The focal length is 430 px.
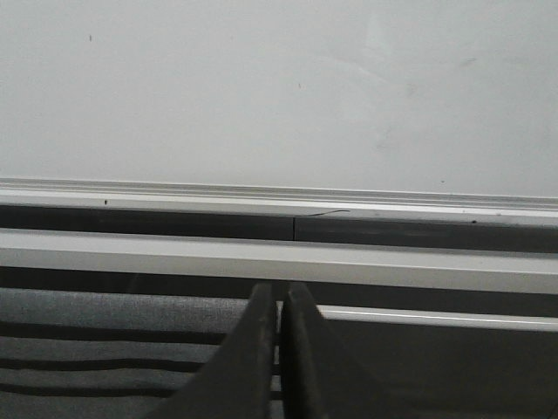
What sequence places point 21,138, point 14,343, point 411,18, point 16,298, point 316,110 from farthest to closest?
point 14,343 → point 16,298 → point 21,138 → point 316,110 → point 411,18

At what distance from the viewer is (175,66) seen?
8.63 inches

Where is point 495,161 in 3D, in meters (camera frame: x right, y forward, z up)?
(0.118, 0.237, 0.017)

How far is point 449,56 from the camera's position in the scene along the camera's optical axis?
20.6 centimetres

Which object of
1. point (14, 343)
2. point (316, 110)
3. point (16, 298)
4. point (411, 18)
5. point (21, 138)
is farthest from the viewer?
point (14, 343)

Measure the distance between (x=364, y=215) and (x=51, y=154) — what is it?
0.188 metres

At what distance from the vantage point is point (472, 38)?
0.201 meters

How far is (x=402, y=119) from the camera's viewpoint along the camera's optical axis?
0.743ft

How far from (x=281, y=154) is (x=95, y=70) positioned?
0.348ft

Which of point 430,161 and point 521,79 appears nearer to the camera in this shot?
point 521,79

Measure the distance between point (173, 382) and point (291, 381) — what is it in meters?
0.321

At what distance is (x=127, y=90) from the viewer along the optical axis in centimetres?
22.8

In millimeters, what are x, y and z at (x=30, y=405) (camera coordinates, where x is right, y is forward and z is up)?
(-233, 404, -199)

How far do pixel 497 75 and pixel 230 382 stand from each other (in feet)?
0.657

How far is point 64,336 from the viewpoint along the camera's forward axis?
338mm

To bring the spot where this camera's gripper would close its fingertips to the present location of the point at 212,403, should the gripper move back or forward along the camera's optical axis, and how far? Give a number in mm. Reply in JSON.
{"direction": "back", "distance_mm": 54}

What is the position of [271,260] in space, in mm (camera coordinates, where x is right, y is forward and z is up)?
(-5, 284, -45)

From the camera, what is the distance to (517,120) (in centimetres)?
22.2

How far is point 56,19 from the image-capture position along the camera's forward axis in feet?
0.687

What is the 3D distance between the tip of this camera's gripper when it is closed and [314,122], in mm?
136

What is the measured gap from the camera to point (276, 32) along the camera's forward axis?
0.676 ft

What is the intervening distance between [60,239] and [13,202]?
38 millimetres

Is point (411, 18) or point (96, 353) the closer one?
point (411, 18)

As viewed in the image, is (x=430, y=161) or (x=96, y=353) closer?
(x=430, y=161)

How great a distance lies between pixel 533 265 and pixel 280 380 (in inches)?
9.32

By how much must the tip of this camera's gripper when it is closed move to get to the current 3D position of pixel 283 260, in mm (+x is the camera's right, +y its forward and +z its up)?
(3, 168, -12)

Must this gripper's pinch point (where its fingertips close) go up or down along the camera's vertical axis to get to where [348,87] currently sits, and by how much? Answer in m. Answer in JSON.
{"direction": "up", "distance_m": 0.086}
